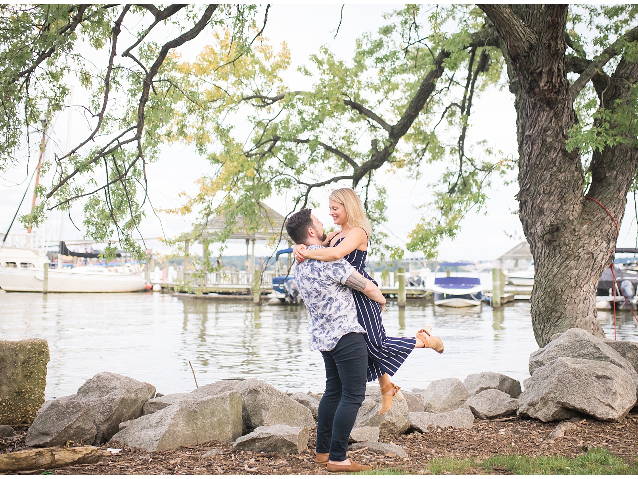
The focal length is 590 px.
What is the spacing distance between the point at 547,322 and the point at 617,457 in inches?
126

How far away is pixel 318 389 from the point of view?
979 cm

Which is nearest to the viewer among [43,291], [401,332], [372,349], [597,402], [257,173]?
[372,349]

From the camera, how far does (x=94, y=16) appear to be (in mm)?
5661

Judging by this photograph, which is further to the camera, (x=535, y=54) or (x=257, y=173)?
(x=257, y=173)

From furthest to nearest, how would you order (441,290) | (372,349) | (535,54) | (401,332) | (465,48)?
(441,290) → (401,332) → (465,48) → (535,54) → (372,349)

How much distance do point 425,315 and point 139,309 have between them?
14.5 m

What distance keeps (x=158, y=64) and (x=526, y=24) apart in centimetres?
416

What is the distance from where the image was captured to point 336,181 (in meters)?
11.0

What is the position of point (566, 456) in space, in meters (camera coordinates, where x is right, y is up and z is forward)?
(1.78, -1.57, 4.33)

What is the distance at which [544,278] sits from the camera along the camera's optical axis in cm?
726

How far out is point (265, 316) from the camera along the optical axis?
86.4 ft

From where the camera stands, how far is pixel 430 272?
2093 inches

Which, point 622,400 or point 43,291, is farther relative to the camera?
point 43,291

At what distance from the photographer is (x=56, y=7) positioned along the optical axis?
4.78 meters

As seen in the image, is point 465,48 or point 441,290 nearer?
point 465,48

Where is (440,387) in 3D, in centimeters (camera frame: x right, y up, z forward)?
(138, -169, 682)

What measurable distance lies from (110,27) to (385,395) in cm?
438

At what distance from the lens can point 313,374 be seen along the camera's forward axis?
11.4 meters

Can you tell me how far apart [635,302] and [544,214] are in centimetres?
2345

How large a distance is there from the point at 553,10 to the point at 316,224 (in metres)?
4.18

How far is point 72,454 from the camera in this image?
413cm

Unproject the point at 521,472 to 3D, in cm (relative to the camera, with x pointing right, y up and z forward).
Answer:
(133, -153, 393)
